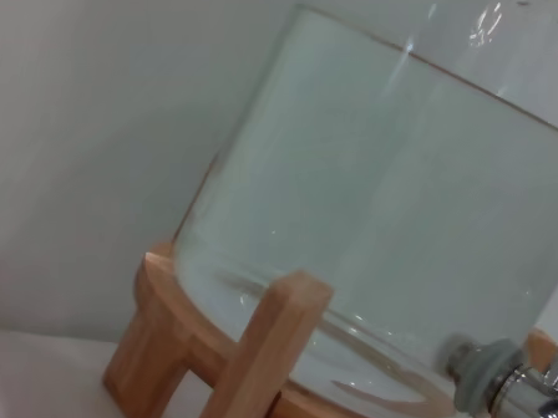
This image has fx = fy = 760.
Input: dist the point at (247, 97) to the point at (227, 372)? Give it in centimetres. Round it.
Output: ~22 centimetres
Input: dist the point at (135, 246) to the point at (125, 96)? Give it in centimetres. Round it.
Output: ~9 centimetres
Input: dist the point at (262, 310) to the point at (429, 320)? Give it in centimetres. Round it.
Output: ~7 centimetres
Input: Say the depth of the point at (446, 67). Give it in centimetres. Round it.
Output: ~24 centimetres
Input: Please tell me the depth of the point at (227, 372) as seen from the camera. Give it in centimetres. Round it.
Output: ~23 centimetres
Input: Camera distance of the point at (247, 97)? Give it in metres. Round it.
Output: ~0.41 metres
